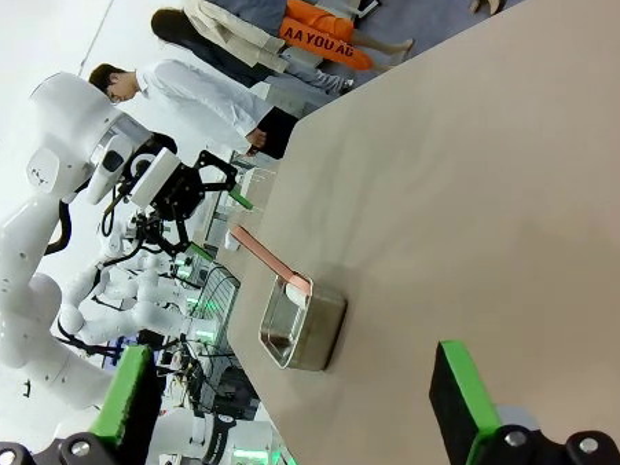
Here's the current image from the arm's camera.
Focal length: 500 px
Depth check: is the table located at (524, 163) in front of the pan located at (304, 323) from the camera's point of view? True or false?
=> True
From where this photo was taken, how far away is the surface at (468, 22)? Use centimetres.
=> 240.5 centimetres
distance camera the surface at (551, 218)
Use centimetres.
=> 35.4 centimetres
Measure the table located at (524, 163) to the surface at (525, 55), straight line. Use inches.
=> 4.8 inches
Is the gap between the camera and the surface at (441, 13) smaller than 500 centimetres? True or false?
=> True
